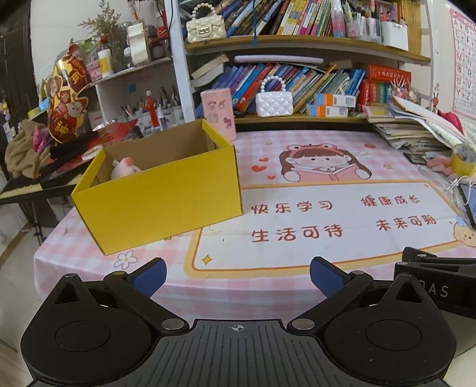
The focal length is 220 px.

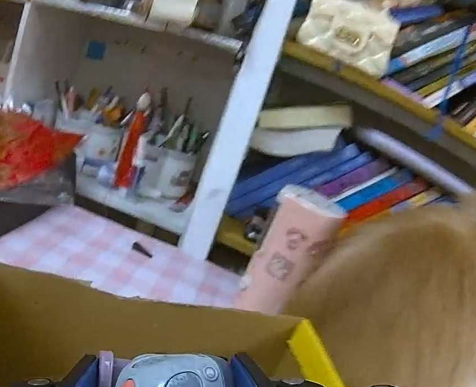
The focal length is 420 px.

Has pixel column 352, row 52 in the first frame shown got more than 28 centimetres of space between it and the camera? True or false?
True

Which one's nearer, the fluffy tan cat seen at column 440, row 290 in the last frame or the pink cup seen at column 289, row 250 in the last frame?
The fluffy tan cat

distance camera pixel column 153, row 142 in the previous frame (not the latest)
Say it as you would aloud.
Forty-four centimetres

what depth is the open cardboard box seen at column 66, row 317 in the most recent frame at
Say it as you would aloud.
Twenty-five centimetres

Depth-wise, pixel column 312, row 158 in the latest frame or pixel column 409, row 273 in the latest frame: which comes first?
Pixel column 409, row 273 in the latest frame

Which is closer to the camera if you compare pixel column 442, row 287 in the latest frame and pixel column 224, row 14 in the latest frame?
Pixel column 442, row 287 in the latest frame

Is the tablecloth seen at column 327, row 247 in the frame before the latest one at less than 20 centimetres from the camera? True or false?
False

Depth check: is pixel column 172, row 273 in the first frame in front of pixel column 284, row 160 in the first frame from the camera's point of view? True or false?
True

